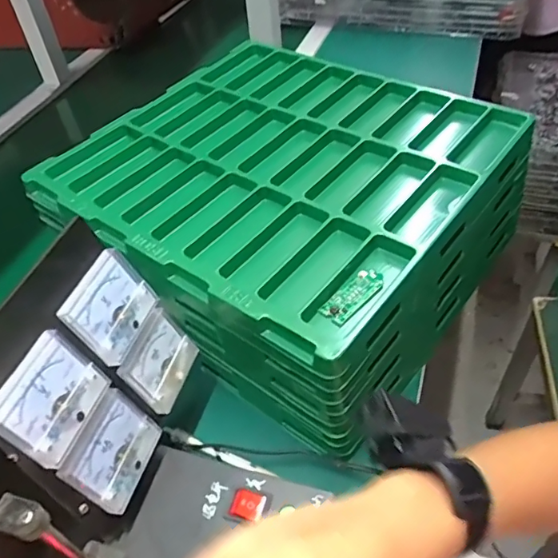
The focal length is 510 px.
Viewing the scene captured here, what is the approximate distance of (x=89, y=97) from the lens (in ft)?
4.181

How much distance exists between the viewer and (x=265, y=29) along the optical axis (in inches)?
31.06

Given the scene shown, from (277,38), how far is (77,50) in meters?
0.527

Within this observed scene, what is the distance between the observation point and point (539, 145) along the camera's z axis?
93.7 cm

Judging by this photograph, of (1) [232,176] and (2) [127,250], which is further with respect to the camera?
(1) [232,176]

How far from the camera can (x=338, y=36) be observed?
1.214 meters

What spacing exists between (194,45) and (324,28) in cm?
54.1

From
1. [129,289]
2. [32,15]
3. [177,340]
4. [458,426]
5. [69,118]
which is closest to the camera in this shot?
[129,289]

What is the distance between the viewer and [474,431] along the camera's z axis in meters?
1.236

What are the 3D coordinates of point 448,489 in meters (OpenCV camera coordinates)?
(0.093, 0.116, 0.282)

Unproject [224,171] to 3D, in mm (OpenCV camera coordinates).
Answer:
(-55, -109, 517)

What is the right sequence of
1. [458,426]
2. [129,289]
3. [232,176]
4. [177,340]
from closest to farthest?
[129,289]
[177,340]
[232,176]
[458,426]

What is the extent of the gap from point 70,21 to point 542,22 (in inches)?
52.06

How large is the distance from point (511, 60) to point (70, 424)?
1.295m

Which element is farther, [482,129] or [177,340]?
[482,129]

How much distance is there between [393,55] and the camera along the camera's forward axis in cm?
111.2

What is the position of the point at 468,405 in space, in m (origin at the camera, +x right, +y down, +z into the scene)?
(0.472, 0.317, 1.276)

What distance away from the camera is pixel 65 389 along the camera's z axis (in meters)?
0.329

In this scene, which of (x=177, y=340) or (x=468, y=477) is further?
(x=177, y=340)

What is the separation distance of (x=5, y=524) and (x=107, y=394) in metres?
0.111

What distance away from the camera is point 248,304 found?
38.6 centimetres

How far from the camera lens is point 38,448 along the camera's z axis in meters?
0.301

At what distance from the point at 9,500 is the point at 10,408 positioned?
0.188ft
